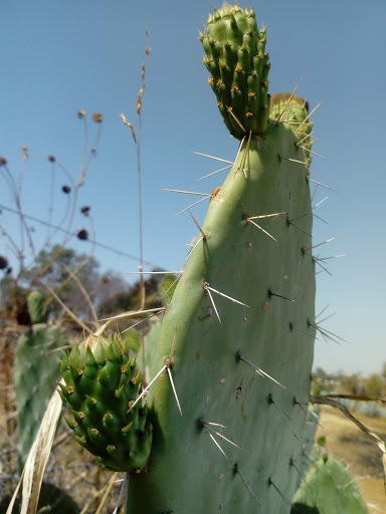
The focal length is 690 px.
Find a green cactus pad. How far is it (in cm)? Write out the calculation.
Pixel: (236, 341)
Edges: (206, 510), (278, 124)
Span in the image = sqrt((278 - 206)**2 + (510 - 124)**2) = 393 px
Real span ~ 21.5 cm
Depth = focal length * real span / span in the image = 690 * 21.5 / 393 = 37.7 cm
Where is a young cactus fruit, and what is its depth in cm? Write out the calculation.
Pixel: (107, 404)
Edges: (86, 340), (128, 470)
Span in the image = sqrt((128 - 86)**2 + (470 - 340)**2) = 137 px
Real span ~ 6.2 cm
Depth = focal length * real span / span in the image = 690 * 6.2 / 137 = 31.2 cm
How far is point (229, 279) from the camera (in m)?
0.365
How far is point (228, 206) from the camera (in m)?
0.363
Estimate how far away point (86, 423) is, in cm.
31.1
